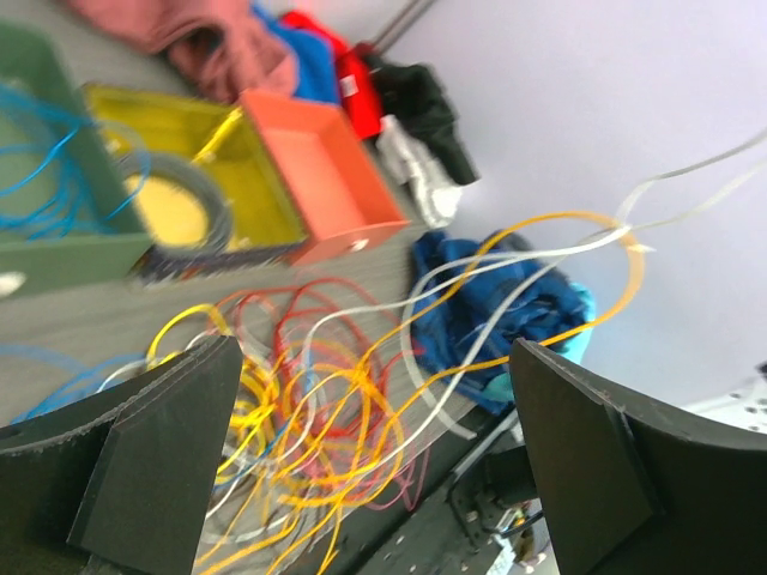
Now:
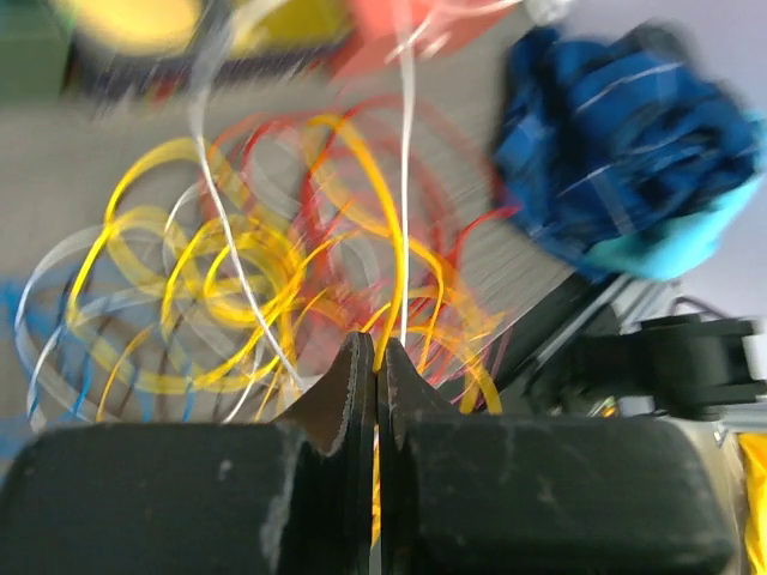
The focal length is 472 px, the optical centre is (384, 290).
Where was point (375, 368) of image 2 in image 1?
on the gripper
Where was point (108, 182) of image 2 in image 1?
[148, 329]
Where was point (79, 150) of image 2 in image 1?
[132, 309]
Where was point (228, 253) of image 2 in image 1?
hidden
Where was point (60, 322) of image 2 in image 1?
hidden
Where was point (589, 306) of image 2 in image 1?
[492, 431]
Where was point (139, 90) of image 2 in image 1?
[176, 274]
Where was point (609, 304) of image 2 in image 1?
[508, 431]
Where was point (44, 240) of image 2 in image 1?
[107, 365]
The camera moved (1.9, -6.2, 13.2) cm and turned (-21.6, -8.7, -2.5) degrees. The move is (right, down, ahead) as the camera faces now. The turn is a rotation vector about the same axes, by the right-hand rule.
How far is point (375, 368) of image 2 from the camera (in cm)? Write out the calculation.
In image 1: it moves with the camera, so can't triangulate
Depth ≈ 11.1 cm
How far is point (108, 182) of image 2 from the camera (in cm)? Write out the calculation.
In image 1: (148, 329)
Lens distortion: small
With the camera's turn undone = (148, 329) rotated by (21.6, 8.7, 2.5) degrees = (227, 141)
Parallax in x = 227 - 108 = 119 px
Pixels from centre = 227 - 384 = -157 px
Depth = (focal length · move right - pixels from centre · move ahead) / parallax = (472 · 1.9 - (-157) · 13.2) / 119 = (896.8 - (-2072.4)) / 119 = 2969.2 / 119 = 25.0 cm
